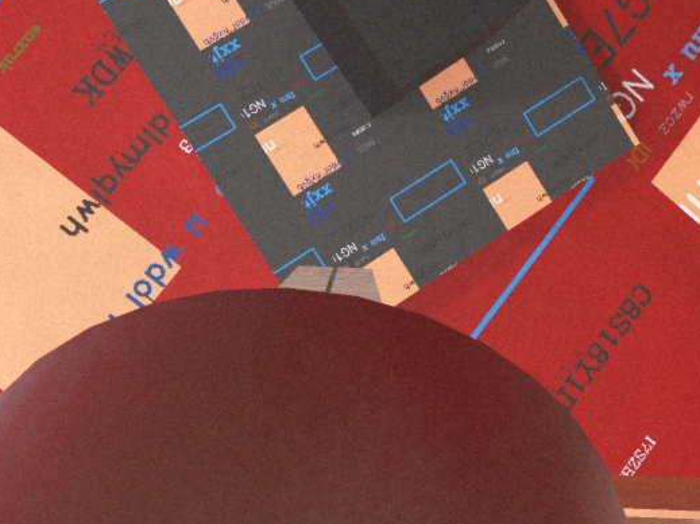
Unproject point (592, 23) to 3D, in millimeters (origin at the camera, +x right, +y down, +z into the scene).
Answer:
(90, -88, 310)

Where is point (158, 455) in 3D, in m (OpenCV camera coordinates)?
(-0.011, 0.011, 0.050)

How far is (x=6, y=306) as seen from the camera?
284 millimetres

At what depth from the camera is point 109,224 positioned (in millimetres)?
288

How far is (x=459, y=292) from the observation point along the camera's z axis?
0.30 m

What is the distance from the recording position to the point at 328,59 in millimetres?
285

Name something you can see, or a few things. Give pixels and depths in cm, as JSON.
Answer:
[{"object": "book", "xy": [292, 100], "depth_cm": 28.4}]

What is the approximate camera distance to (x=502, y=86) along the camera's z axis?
0.961 ft

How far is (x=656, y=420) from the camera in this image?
312 millimetres

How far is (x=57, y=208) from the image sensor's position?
28.6cm

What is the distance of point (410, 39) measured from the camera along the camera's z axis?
0.24 m
